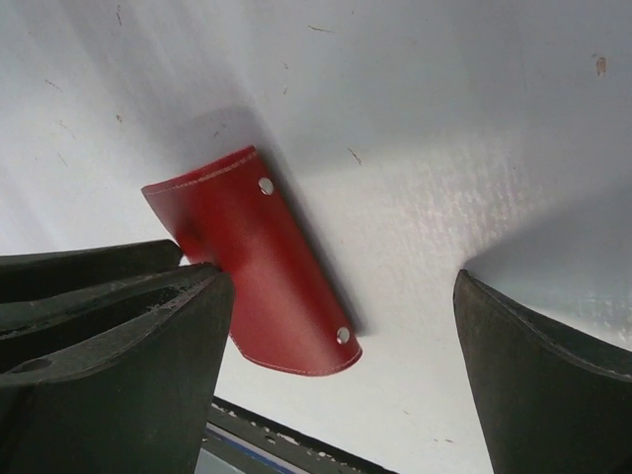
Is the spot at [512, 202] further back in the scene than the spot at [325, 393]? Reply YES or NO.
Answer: NO
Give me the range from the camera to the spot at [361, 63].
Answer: 12.5 cm
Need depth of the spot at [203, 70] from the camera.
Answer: 16.8 cm
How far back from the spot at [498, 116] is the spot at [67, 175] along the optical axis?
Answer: 20.4 cm
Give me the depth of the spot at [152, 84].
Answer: 19.3 cm
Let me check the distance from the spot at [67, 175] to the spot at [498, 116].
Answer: 30.3 cm
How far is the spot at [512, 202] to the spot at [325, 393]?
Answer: 18.5 cm
